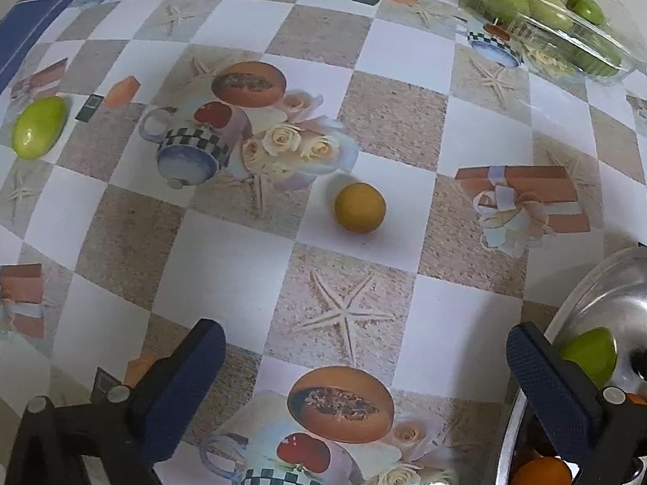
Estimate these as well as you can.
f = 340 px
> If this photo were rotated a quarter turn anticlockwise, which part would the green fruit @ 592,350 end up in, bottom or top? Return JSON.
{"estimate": "top"}
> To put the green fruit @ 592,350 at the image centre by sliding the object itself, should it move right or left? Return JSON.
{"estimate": "left"}
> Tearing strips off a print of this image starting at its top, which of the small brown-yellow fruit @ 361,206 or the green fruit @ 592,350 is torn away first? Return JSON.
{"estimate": "the small brown-yellow fruit"}
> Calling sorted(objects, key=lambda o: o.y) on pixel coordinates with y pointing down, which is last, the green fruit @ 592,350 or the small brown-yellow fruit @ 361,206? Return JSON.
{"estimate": "the green fruit"}
